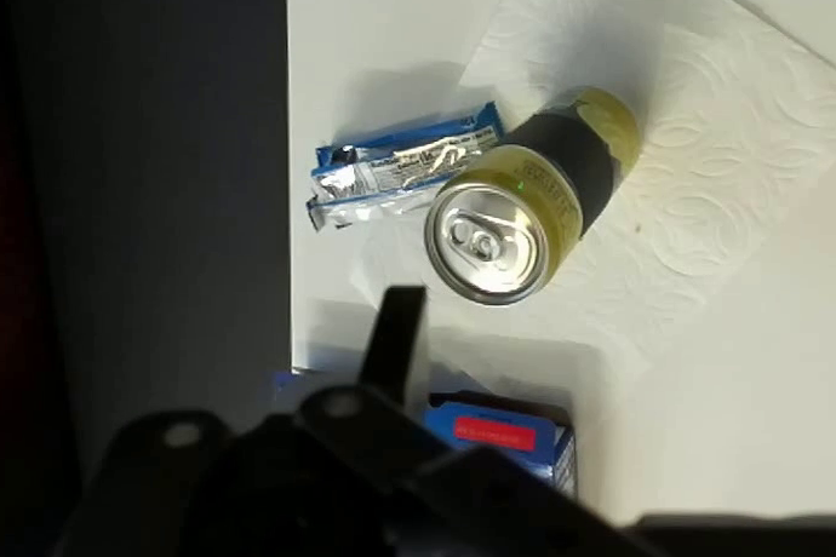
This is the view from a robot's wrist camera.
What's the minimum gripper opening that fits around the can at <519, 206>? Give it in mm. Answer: 52 millimetres
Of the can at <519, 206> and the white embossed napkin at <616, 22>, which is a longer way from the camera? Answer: the white embossed napkin
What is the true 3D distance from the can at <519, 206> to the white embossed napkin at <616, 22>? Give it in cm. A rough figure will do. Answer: 15 centimetres
